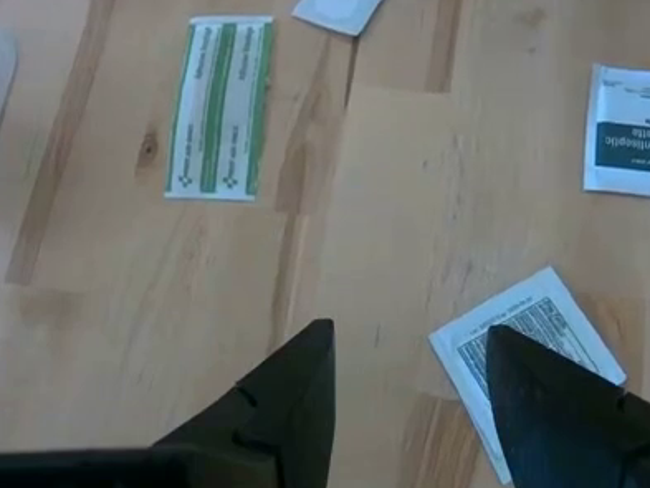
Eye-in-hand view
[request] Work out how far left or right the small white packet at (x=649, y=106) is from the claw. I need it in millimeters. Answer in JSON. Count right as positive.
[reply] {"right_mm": 109}
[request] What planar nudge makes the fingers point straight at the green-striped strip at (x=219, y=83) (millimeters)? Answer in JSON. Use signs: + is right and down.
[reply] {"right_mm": -78, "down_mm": -45}
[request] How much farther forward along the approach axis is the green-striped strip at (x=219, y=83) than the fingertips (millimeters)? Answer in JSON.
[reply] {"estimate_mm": 156}
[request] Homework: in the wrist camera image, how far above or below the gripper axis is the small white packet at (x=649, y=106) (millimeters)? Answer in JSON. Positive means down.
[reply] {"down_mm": -36}
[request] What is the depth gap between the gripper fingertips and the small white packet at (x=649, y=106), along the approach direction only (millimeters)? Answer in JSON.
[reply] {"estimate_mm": 138}
